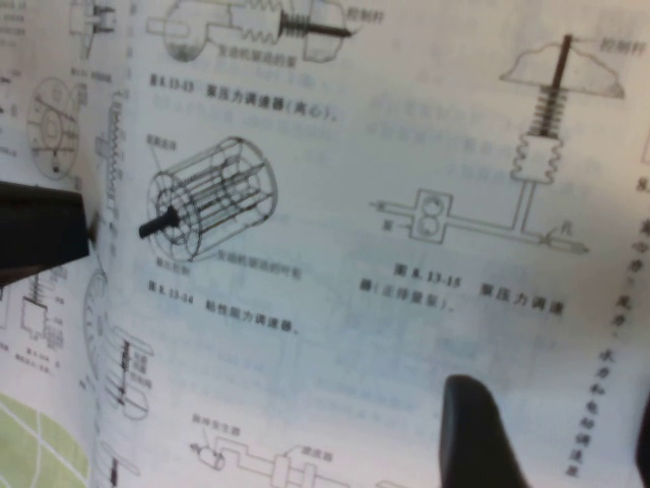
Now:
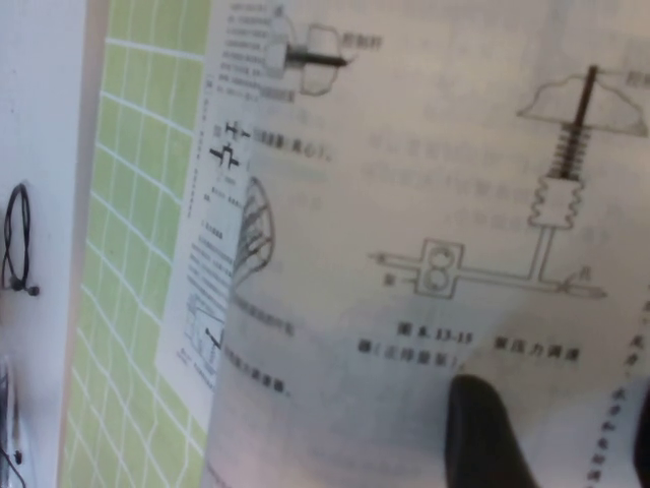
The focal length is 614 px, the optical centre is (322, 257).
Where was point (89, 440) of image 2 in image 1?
out of view
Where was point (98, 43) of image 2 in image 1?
out of view
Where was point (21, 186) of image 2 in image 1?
out of view
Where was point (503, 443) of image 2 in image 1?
on the gripper
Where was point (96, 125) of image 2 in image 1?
out of view
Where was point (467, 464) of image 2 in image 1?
on the gripper
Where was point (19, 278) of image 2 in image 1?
out of view
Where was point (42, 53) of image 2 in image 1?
out of view
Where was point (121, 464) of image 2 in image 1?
out of view
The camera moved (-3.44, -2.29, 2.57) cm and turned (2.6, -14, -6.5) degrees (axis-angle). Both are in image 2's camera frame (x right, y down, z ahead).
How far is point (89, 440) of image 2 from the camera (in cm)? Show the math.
Match in image 1: out of view, so can't triangulate
Depth ≈ 46.7 cm
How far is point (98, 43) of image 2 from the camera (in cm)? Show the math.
Match in image 1: out of view, so can't triangulate
Depth ≈ 45.5 cm
